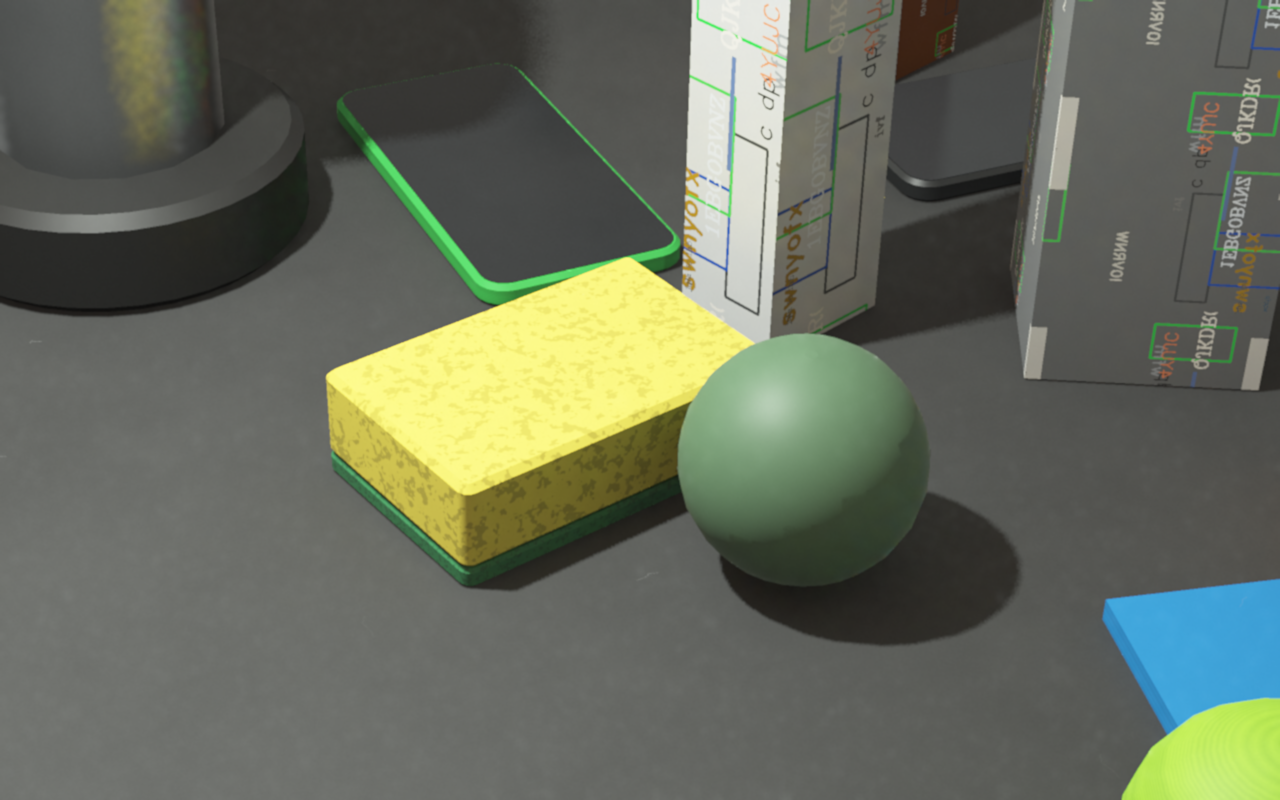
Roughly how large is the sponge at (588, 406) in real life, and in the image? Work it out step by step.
Actual span: about 11.9 cm
Edges: (361, 493), (754, 343)
Span in the image = sqrt((754 - 361)^2 + (493 - 343)^2) = 421 px
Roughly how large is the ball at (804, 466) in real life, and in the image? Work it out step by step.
Actual span: about 6.5 cm
Edges: (804, 334), (804, 585)
Span in the image = 585 - 334 = 251 px
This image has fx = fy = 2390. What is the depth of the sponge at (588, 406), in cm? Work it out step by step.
Distance from the camera = focal length * actual span / span in the image = 2390 * 11.9 / 421 = 67.6 cm
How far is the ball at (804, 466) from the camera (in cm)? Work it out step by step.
Distance from the camera = focal length * actual span / span in the image = 2390 * 6.5 / 251 = 61.9 cm
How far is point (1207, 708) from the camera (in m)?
0.595
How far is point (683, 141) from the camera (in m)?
0.848
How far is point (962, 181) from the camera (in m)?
0.814
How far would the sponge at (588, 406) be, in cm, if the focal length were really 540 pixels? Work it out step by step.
Distance from the camera = focal length * actual span / span in the image = 540 * 11.9 / 421 = 15.3 cm
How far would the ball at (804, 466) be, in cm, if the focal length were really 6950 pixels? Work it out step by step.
Distance from the camera = focal length * actual span / span in the image = 6950 * 6.5 / 251 = 180.0 cm
